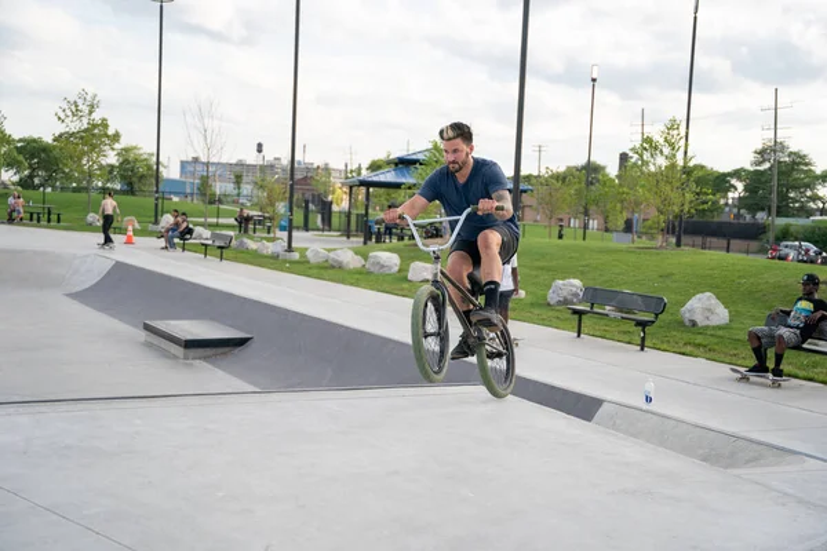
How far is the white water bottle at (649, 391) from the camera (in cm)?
727.0
